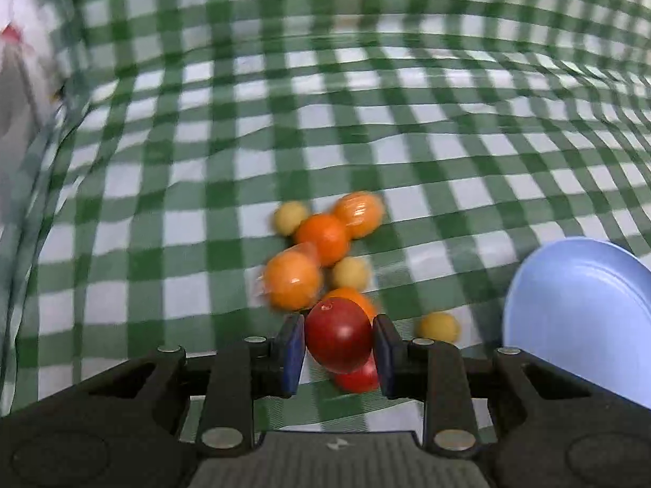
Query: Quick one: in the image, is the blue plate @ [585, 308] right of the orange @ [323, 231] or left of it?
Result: Right
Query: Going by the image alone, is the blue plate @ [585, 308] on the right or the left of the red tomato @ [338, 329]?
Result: Right
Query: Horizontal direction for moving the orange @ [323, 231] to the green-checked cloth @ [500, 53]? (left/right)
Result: Right
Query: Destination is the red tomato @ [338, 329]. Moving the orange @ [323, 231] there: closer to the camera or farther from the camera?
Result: Closer
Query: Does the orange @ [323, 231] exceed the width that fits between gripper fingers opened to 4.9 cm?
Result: No
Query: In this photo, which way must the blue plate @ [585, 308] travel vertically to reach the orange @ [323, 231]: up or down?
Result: Up
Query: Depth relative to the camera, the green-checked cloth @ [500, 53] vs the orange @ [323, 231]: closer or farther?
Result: Farther
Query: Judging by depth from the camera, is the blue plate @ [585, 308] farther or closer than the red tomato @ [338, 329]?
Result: Farther
